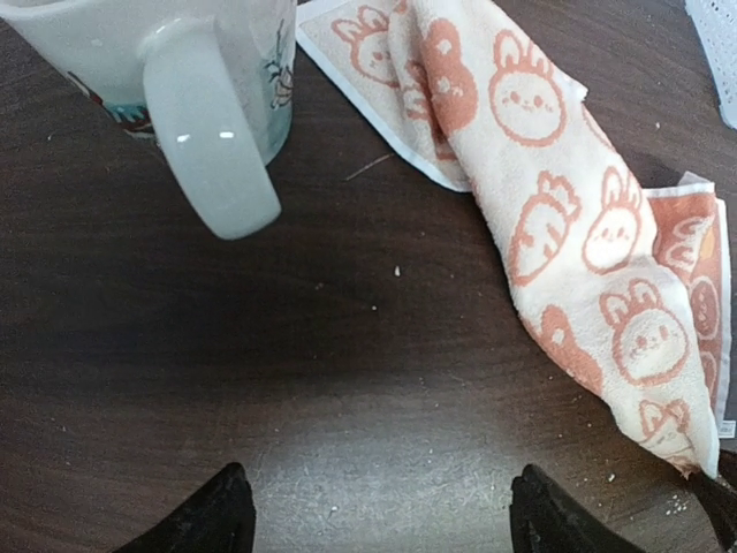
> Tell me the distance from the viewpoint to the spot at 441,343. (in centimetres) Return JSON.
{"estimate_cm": 19.4}
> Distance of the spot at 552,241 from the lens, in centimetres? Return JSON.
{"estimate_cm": 18.5}
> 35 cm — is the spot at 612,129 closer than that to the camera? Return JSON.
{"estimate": true}
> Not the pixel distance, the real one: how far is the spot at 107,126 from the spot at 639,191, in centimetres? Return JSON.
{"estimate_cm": 32.0}
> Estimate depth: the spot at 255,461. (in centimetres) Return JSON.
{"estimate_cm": 17.4}
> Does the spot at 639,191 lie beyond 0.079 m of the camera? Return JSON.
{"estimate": true}
